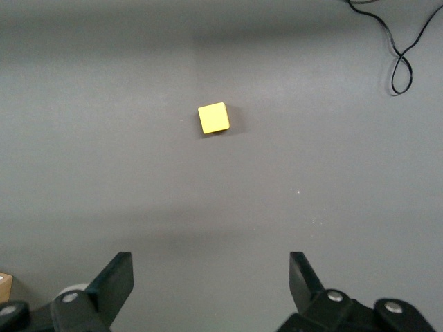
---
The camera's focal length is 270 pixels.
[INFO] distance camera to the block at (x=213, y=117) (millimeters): 502
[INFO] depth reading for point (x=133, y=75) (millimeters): 547
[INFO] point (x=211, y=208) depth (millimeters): 578
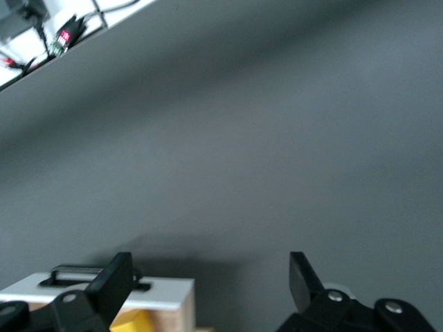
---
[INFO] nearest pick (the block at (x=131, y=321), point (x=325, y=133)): block at (x=131, y=321)
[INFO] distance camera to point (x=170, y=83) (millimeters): 525
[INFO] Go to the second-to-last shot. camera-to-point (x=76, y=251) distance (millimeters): 611
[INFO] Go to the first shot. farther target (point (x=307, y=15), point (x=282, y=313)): point (x=282, y=313)
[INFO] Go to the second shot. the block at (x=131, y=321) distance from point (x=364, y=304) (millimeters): 449
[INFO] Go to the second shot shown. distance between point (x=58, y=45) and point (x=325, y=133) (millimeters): 559
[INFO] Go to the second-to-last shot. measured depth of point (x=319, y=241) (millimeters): 576
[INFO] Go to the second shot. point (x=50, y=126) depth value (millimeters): 565
